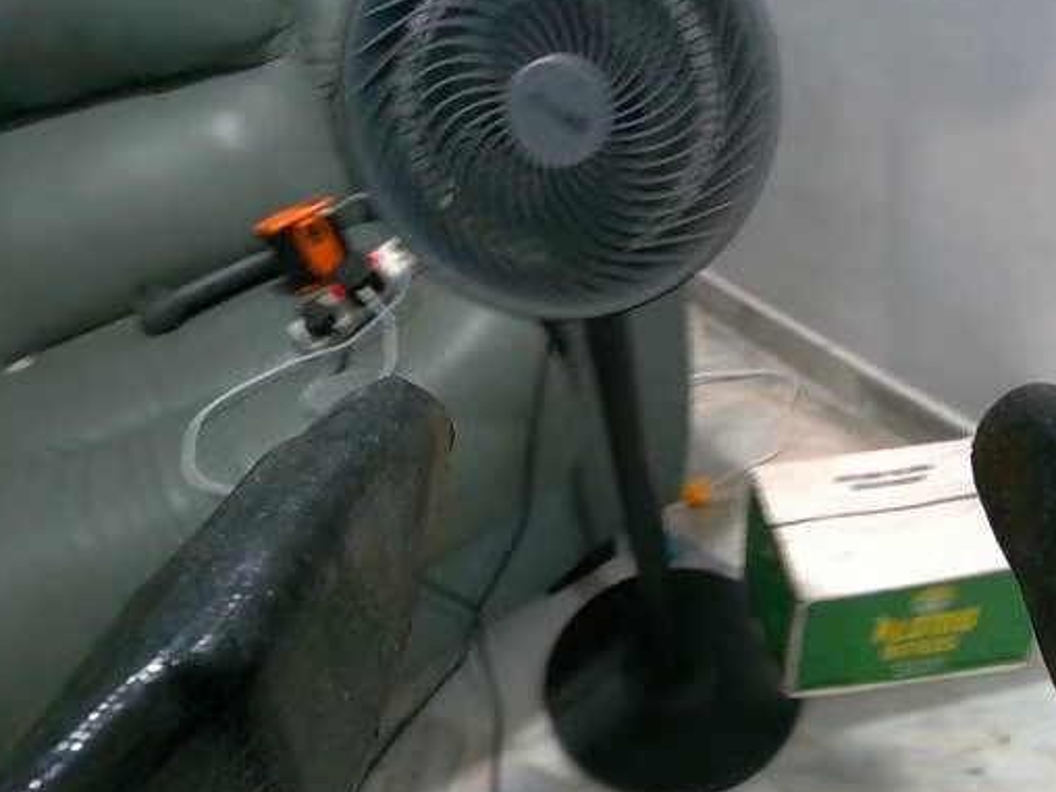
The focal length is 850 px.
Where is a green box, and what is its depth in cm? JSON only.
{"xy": [886, 589], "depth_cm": 83.0}
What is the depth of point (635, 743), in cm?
89.7
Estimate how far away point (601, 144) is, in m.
0.489
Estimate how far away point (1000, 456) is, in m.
0.095
